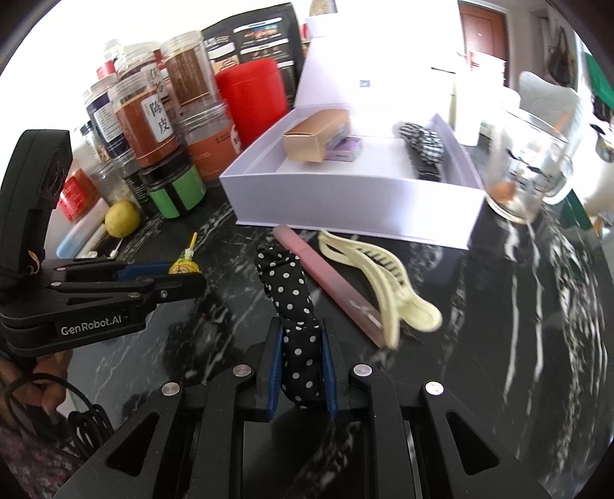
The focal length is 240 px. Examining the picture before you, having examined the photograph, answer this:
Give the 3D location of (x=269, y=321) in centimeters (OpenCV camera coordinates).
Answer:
(-2.3, 4.1, 16.2)

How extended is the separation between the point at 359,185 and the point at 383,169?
12.1 centimetres

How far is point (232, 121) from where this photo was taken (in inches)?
10.60

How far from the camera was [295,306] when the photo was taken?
0.12 meters

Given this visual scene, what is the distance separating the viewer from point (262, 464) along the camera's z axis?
99 mm

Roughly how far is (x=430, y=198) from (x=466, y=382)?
127mm

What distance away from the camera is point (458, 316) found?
134 millimetres

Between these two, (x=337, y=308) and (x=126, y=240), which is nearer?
(x=337, y=308)

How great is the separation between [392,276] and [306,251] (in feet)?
0.23

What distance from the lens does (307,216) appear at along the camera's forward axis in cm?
20.3

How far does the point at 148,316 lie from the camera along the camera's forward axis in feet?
0.60

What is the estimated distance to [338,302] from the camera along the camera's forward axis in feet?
0.51

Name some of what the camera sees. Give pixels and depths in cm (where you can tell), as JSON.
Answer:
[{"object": "pink bar", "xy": [330, 284], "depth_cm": 15.8}, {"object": "glass cup", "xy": [530, 169]}, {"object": "tan carton", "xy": [315, 140], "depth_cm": 22.9}, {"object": "black polka-dot hair clip", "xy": [296, 303], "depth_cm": 12.0}, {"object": "open white box", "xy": [345, 200], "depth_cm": 17.6}]

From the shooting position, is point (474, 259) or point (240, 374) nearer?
point (240, 374)

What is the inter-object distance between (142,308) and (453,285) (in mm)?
199

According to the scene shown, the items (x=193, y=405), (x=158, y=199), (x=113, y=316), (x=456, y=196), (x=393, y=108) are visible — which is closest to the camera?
(x=193, y=405)

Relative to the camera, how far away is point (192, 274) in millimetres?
150

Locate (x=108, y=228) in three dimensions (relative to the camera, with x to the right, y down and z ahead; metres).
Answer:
(-0.273, -0.048, 0.250)
